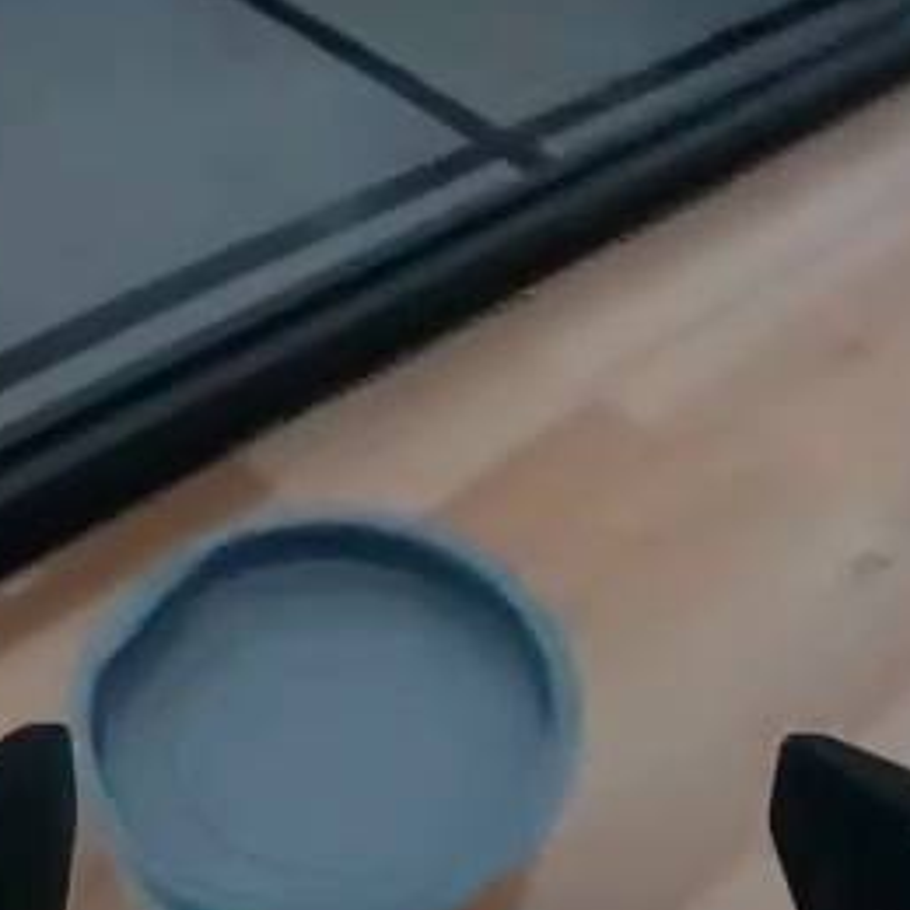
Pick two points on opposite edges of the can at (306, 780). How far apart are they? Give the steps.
Physical span ~ 6.0 cm
Edges: (74, 689), (530, 869)
Span in the image = sqrt((530 - 74)**2 + (869 - 689)**2) = 490 px
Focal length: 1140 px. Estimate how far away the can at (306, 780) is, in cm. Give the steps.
Distance = focal length * physical span / span in the image = 1140 * 6.0 / 490 = 14.0 cm
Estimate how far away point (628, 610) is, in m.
0.227
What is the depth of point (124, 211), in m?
2.001
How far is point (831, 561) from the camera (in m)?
0.236
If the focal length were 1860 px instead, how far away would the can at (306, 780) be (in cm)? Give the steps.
Distance = focal length * physical span / span in the image = 1860 * 6.0 / 490 = 22.8 cm
